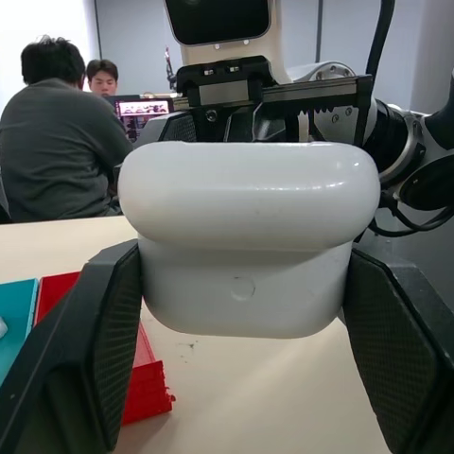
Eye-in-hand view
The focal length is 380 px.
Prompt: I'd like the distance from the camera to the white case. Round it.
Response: 8 cm

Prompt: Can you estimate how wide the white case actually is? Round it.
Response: 5 cm

